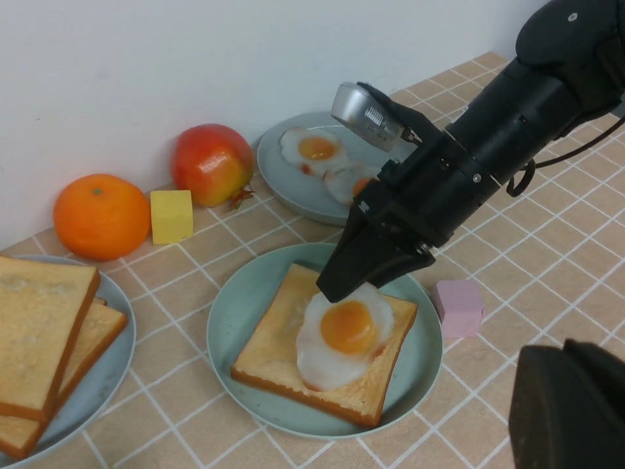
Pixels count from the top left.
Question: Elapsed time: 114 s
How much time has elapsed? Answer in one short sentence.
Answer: The elapsed time is 114 seconds.

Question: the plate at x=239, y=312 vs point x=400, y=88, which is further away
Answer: point x=400, y=88

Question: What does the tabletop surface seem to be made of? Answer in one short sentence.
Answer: It seems to be covered in beige tiles with lighter grout lines.

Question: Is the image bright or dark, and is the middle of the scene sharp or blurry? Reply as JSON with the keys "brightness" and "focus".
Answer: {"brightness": "bright", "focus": "sharp"}

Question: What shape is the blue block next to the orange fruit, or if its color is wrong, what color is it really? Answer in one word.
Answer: Yellow

